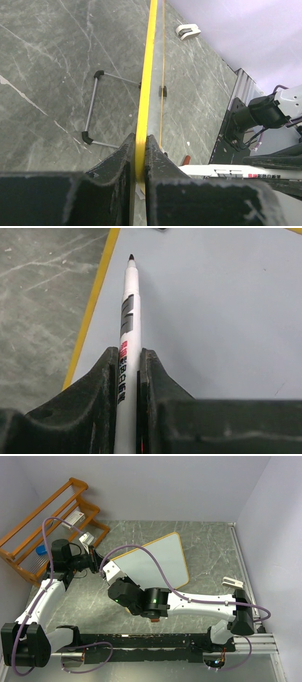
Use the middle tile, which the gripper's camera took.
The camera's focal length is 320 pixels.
The distance between the camera and the spot at [82, 331] comes out to 26 centimeters.
Seen from the camera, of the spot at [244, 252] and the white marker located at [129, 309] the further one is the spot at [244, 252].
The distance between the camera and the spot at [208, 258] comes out to 22 centimeters.
Weighing the spot at [300, 434] against the spot at [78, 389] for camera distance, the nearer is the spot at [300, 434].
The distance separating the spot at [78, 389] and the spot at [208, 258] is roughly 15 centimeters.
